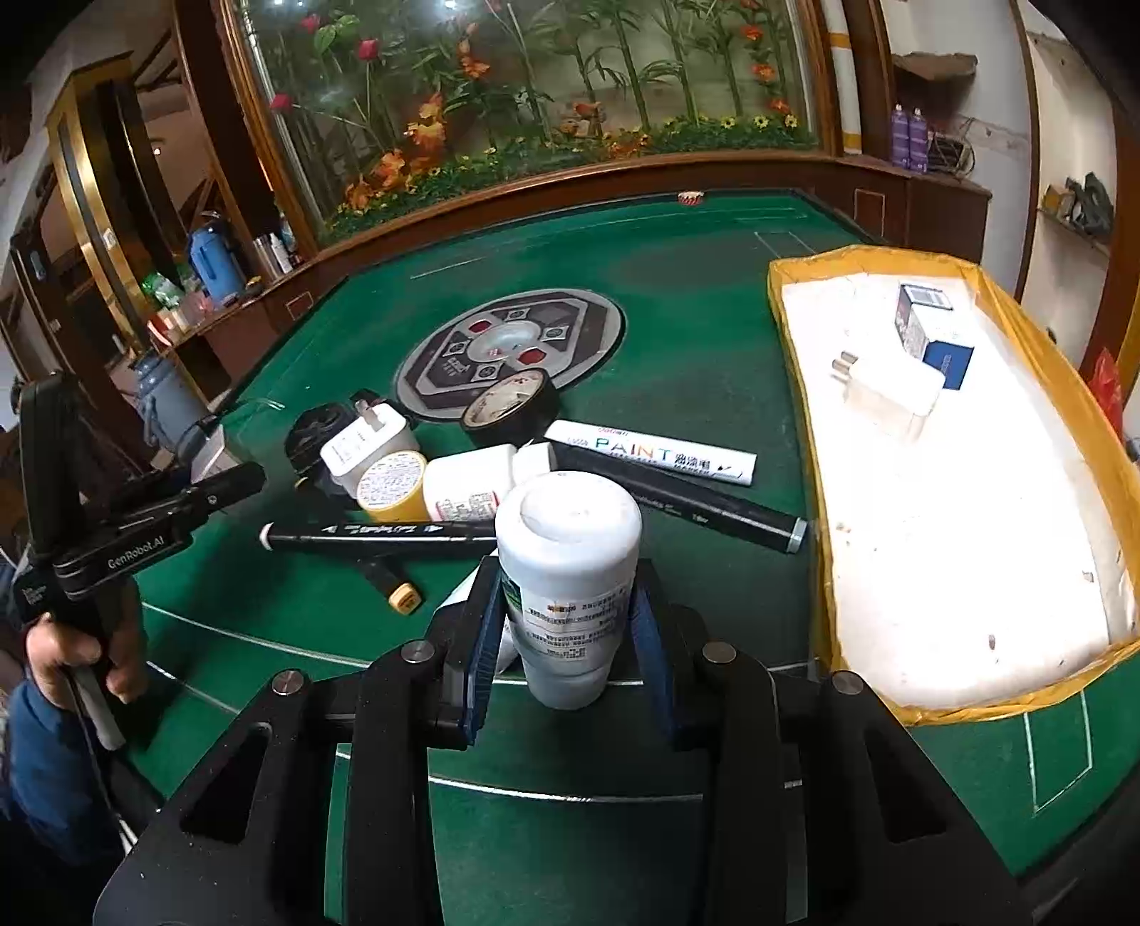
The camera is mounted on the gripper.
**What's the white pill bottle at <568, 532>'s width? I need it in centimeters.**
3.0 cm

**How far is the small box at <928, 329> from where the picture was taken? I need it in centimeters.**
18.2 cm

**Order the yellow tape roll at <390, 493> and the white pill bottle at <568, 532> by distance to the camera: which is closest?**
the white pill bottle

